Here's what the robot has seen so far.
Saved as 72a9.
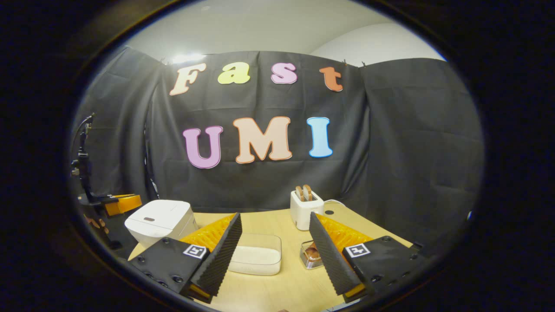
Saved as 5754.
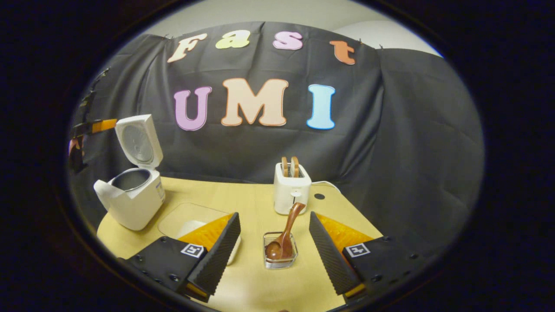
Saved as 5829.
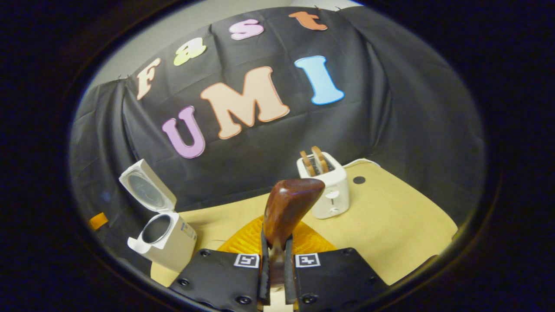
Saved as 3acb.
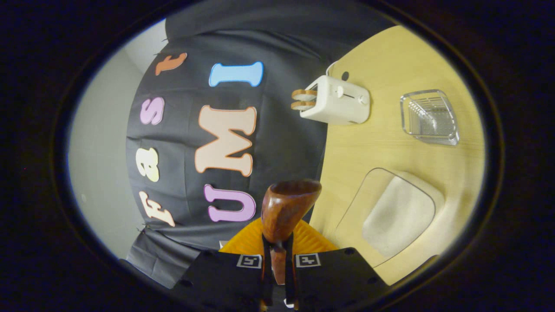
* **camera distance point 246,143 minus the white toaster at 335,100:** 14 inches
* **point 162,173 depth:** 25 inches
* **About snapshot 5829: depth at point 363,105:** 23 inches
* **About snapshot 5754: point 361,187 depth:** 34 inches
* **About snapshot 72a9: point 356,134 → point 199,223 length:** 50 inches
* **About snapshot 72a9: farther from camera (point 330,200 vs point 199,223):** point 330,200
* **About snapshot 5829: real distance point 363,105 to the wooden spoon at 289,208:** 30 inches
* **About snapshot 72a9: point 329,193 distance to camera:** 38 inches
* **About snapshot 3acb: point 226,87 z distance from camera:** 23 inches
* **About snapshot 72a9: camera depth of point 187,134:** 29 inches
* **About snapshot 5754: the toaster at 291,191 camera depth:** 18 inches
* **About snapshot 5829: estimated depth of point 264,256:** 3 inches
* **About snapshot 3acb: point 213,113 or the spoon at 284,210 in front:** the spoon at 284,210
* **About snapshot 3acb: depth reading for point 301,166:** 28 inches
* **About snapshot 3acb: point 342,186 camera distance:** 18 inches
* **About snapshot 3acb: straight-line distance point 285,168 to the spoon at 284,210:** 25 inches
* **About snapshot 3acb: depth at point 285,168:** 28 inches
